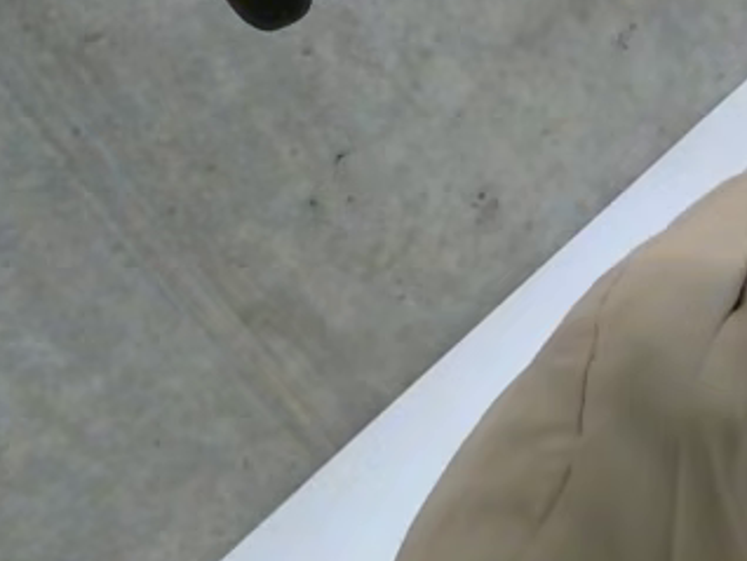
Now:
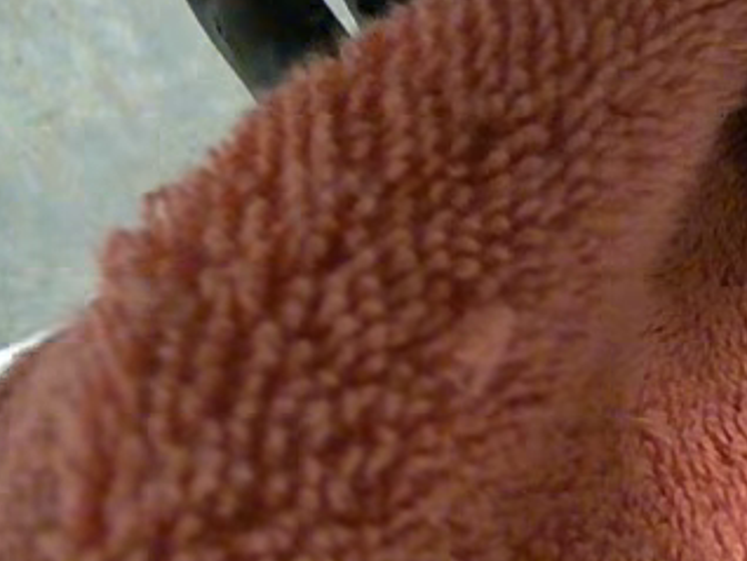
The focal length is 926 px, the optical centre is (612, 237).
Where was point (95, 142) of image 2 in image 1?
[44, 474]
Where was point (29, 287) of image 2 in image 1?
out of view
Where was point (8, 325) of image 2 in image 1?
out of view
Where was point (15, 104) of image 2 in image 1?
out of view
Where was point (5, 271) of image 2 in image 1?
out of view
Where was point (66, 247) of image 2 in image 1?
out of view
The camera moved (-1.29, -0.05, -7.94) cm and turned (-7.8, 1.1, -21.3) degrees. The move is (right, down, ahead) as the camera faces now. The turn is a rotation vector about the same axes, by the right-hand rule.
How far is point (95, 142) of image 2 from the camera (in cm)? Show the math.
In image 1: (44, 474)
Lens distortion: small
With the camera's turn undone = (44, 474) rotated by (7.8, -1.1, 21.3) degrees = (1, 124)
Parallax in x = 1 − 95 = -94 px
Pixels from centre = 1 − 612 = -611 px
Depth = (focal length × move right − pixels from centre × move ahead) / parallax = (926 × (-1.29) − (-611) × (-7.94)) / (-94) = (-1194.54 − 4851.34) / (-94) = -6045.88 / (-94) = 64.3 cm
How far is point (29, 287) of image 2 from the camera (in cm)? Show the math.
In image 1: out of view, so can't triangulate
Estimated depth ≈ 64.6 cm
